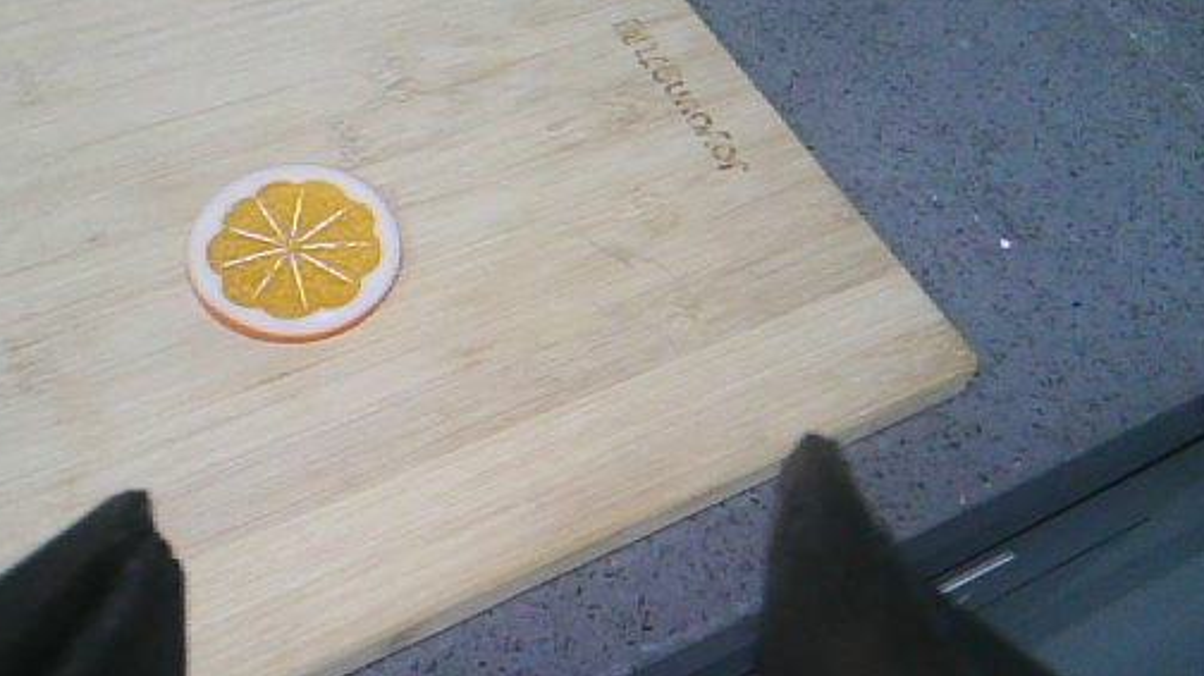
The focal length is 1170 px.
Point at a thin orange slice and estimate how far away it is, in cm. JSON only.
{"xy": [297, 242], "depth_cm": 31.8}
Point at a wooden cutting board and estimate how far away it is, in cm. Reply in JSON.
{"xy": [643, 292], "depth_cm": 32.3}
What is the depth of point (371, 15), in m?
0.374
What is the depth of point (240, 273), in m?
0.310
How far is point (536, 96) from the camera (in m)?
0.361
